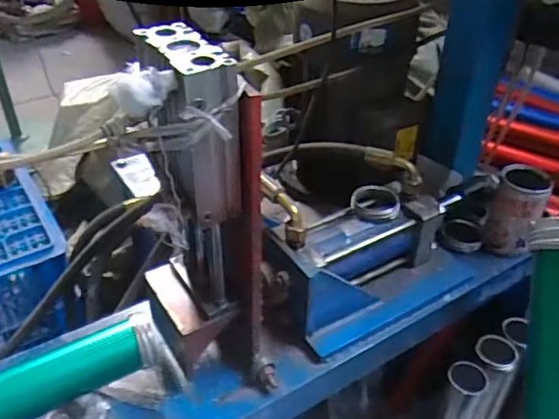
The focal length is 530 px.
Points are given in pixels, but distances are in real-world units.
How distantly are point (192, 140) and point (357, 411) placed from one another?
0.71 m

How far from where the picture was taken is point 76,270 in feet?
2.58

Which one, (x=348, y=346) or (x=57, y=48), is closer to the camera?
(x=348, y=346)

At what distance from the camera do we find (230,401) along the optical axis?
1.776 ft

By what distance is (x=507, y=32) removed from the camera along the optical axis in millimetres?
682

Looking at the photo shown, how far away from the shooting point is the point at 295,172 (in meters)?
0.93

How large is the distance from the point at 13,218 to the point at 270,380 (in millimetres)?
640

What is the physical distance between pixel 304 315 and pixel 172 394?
0.16m

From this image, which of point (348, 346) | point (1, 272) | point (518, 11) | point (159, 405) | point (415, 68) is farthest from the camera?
point (415, 68)

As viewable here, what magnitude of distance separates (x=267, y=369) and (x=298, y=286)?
93 mm

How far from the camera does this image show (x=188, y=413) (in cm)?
53.1

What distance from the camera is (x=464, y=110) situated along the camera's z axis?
0.72 meters

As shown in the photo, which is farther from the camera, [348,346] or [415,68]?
[415,68]

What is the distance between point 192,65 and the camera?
356 mm

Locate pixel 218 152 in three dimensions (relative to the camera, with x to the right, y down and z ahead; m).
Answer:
(-0.046, -0.043, 0.399)

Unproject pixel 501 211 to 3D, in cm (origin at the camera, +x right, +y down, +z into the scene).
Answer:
(29.3, 0.3, 69.8)

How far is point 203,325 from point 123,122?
201 millimetres

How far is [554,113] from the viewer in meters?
1.04

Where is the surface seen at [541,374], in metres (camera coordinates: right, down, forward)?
(0.136, 0.086, 0.275)

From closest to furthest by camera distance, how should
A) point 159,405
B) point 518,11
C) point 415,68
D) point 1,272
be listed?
point 159,405
point 518,11
point 1,272
point 415,68

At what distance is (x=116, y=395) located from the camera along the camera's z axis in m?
0.54

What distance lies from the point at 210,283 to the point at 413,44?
507 millimetres

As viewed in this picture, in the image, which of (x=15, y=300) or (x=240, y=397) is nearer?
(x=240, y=397)
